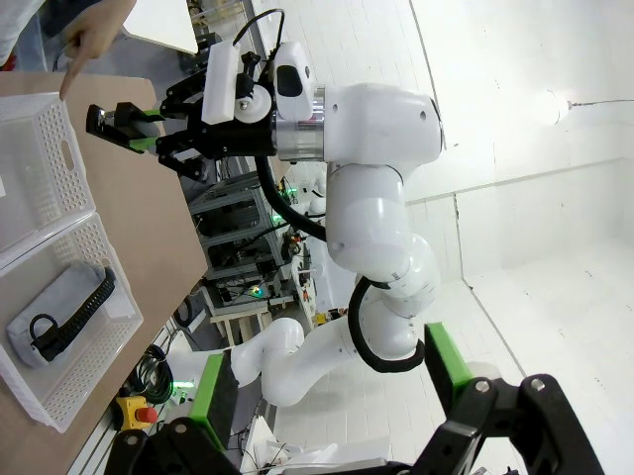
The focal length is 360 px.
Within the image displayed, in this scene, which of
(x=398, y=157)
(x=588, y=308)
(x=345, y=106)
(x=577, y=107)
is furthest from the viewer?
(x=577, y=107)

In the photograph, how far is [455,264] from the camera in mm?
4031

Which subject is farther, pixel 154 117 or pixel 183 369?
pixel 183 369

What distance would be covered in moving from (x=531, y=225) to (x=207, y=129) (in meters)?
4.247

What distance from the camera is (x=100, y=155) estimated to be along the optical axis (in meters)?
0.637

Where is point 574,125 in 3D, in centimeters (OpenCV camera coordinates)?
(288.4, -132.5, 317.1)

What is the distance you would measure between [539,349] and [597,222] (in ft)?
7.209

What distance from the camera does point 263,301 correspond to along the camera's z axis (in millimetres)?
2853

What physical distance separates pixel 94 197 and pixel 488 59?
3.760 metres

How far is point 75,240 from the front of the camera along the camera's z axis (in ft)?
1.724

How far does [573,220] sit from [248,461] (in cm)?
432.5

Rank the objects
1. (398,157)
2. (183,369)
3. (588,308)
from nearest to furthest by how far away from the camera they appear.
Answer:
(398,157) < (183,369) < (588,308)

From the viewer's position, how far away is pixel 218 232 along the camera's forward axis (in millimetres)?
2865

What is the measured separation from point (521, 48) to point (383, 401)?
375.6cm

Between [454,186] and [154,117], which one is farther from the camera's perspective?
[454,186]

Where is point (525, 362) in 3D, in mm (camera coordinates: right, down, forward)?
(1746, 1010, 2563)

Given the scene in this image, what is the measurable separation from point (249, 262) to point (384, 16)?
8.911 feet

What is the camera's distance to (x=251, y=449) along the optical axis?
3.551 ft

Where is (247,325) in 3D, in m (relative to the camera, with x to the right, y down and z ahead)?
(-0.653, 0.761, 3.223)

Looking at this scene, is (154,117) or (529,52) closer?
(154,117)

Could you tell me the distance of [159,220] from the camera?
33.26 inches

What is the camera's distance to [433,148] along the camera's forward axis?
363 mm

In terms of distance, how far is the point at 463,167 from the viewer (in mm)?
3582
